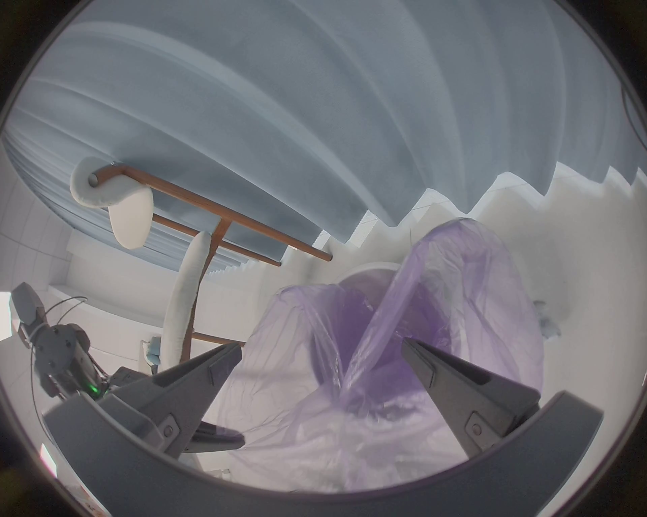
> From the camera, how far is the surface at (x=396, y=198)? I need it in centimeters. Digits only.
37.7
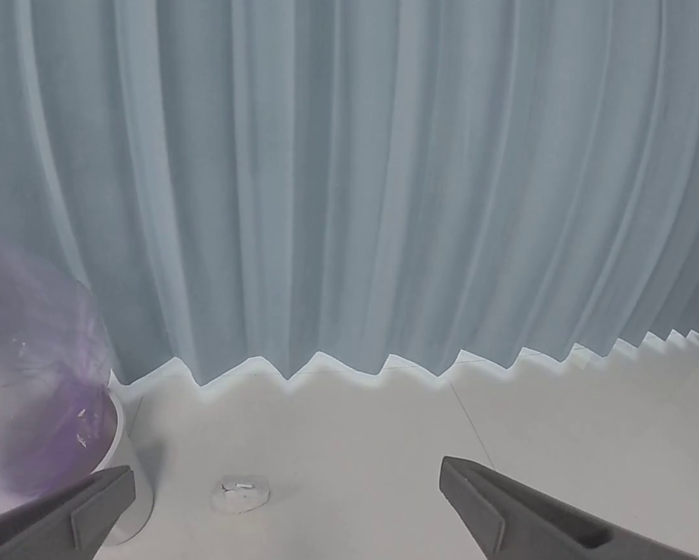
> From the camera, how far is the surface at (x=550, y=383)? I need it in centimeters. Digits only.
81.1
